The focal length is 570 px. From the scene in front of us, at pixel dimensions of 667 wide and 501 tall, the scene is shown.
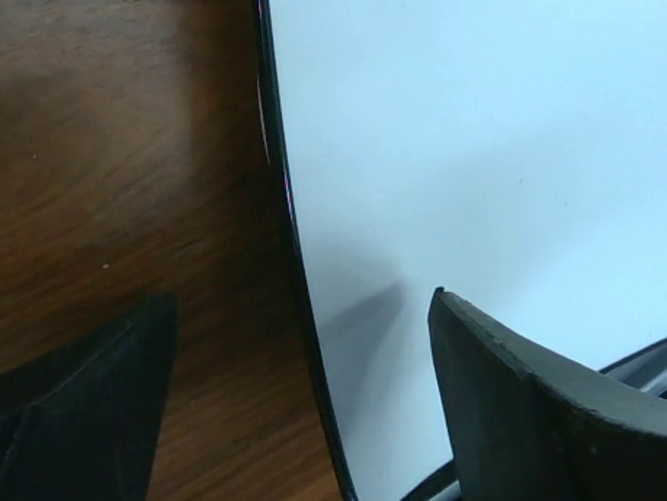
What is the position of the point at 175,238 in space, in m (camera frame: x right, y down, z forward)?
(-0.043, -0.003, 0.154)

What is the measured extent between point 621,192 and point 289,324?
0.12 m

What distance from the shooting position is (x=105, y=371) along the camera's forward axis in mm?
98

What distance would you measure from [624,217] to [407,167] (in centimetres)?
10.1

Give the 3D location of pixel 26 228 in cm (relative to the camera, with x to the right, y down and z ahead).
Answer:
(-7.4, -0.5, 13.4)

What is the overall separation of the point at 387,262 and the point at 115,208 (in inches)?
2.83

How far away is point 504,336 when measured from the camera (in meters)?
0.11

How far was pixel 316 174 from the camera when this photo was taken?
0.440 feet

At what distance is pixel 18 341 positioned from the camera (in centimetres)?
14.0

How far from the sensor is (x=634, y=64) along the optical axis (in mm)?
188

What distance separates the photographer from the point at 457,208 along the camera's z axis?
0.531 feet

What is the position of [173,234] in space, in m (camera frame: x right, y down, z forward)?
(-0.044, -0.004, 0.154)

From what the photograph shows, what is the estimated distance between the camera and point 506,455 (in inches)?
3.89

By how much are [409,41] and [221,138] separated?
0.180 feet

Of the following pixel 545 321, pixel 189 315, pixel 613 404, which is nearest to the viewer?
pixel 613 404

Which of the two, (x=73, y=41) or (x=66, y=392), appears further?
(x=73, y=41)

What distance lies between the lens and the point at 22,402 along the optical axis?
77mm

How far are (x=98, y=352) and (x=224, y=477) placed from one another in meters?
0.10

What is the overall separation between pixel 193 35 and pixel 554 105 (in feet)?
0.35

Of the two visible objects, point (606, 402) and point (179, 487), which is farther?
point (179, 487)

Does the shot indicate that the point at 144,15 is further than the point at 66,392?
Yes

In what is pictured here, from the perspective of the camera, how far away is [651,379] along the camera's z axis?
0.988 feet

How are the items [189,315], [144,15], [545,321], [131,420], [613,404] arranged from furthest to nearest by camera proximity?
[545,321] → [189,315] → [144,15] → [131,420] → [613,404]
